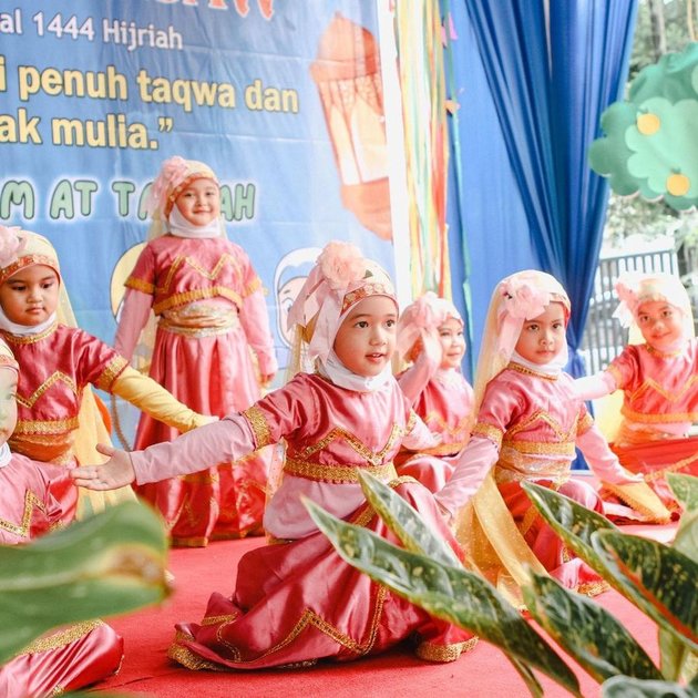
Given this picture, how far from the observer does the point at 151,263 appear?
14.5 feet

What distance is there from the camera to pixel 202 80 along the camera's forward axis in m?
5.43

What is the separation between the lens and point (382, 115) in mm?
5965

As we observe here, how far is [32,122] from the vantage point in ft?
16.4

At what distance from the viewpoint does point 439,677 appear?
8.16ft

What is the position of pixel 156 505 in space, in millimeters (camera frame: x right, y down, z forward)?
(-767, 626, 4438)

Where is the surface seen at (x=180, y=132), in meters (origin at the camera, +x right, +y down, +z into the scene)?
(-0.81, -1.04, 5.34)

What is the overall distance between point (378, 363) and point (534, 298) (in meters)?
0.65

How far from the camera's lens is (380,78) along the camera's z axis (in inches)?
234

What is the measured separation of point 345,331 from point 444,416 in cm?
162

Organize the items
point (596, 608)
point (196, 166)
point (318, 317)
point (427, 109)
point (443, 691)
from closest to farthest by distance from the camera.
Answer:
point (596, 608), point (443, 691), point (318, 317), point (196, 166), point (427, 109)

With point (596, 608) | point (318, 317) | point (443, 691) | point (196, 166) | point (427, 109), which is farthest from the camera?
point (427, 109)

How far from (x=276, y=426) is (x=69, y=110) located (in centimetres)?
291

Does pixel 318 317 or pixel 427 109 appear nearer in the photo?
pixel 318 317

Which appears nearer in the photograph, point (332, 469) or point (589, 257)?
point (332, 469)

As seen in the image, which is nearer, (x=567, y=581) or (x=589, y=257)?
(x=567, y=581)

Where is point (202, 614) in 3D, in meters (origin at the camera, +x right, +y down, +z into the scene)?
(-0.42, 0.76, 3.19)

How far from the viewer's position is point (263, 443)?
268 centimetres

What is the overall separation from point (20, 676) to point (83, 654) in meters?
0.18

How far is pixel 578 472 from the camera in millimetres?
5957

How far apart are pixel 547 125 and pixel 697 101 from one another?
5.73 metres

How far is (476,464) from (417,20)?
12.4ft

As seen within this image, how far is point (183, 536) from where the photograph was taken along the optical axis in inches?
175
